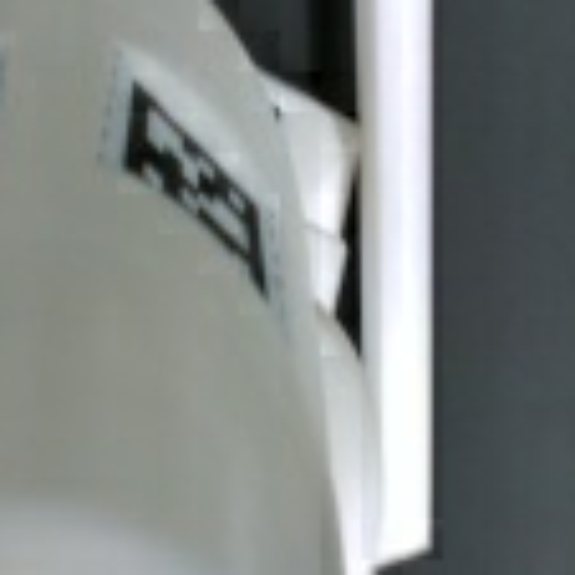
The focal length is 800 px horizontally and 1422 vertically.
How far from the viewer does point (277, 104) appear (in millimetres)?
300

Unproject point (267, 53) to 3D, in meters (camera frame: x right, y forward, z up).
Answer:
(-0.008, 0.310, 0.050)

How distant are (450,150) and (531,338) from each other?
2.50 inches

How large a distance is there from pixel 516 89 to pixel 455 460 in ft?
0.31

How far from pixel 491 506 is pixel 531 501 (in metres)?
0.02

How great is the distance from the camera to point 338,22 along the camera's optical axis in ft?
1.03

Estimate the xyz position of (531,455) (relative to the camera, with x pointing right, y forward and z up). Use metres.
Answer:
(0.110, 0.362, -0.043)

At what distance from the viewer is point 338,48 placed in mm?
315

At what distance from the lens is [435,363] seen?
1.134 ft

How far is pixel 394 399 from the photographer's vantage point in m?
0.31

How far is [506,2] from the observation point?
1.063 ft

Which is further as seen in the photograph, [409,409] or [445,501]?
[445,501]

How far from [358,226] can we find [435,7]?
57mm

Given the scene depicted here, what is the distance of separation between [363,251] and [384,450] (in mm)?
45

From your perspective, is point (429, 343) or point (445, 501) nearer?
point (429, 343)

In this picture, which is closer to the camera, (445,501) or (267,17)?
(267,17)

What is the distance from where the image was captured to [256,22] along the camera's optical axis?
308 mm

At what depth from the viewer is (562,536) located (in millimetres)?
372

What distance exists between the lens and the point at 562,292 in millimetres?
351

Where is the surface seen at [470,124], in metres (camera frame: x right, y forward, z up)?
(0.075, 0.330, 0.037)
